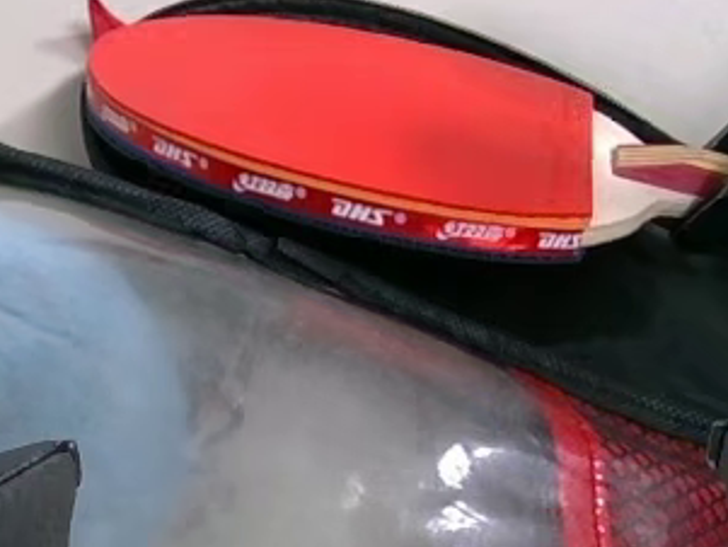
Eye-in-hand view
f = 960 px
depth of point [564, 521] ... 190 millimetres
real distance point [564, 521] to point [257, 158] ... 99 millimetres
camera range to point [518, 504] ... 190 millimetres
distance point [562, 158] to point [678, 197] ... 30 millimetres
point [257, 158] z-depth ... 207 millimetres
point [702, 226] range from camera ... 242 millimetres
